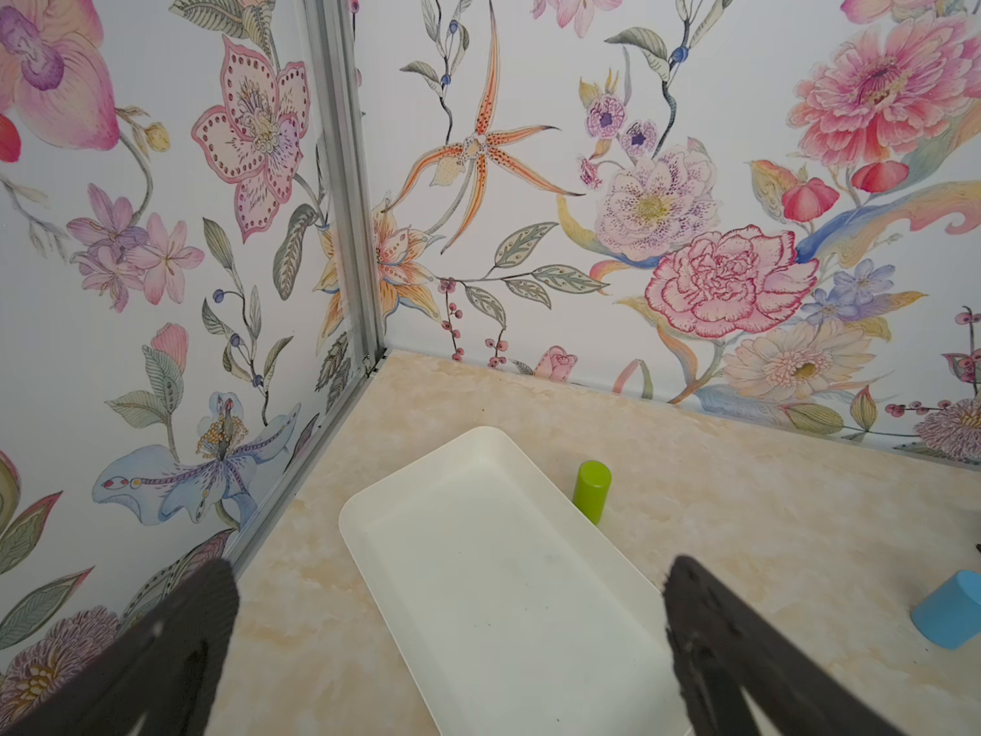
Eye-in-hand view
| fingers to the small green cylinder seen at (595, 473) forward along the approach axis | 9.7 in |
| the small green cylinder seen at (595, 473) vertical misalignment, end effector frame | 8.0 in down |
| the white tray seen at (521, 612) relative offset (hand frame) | 2.3 in to the right, 10.7 in down, 6.6 in forward |
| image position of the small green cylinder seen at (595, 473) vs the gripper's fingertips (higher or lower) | higher |
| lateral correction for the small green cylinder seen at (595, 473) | right |
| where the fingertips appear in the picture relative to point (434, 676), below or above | above |
